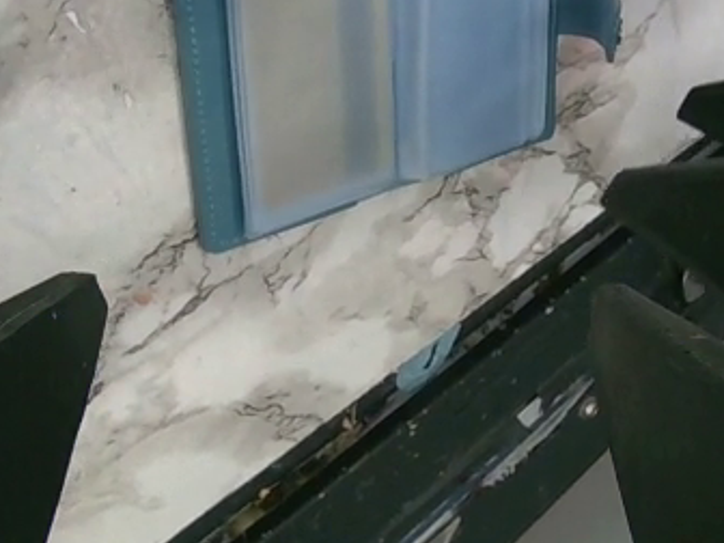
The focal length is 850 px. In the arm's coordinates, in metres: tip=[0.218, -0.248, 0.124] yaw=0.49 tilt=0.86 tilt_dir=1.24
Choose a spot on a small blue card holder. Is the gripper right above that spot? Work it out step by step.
Small blue card holder: pixel (369, 29)
Spot straight below the gripper: (86, 169)
Error right in the picture ≈ 0.091 m
Error up in the picture ≈ 0.031 m
Picture right, in the arm's axes = (cos(yaw), sin(yaw)) = (cos(0.49), sin(0.49)) = (0.882, 0.471)
Picture up, in the arm's axes = (-sin(yaw), cos(yaw)) = (-0.471, 0.882)
Move = error right * picture right + error up * picture up = 0.091 * (0.882, 0.471) + 0.031 * (-0.471, 0.882) = (0.066, 0.070) m
Goal = tip + move = (0.218, -0.248) + (0.066, 0.070) = (0.284, -0.178) m
Distance to move = sqrt(0.066^2 + 0.070^2) = 0.096 m
Lined up (within 0.02 m)? 0.096 >= 0.02, so no
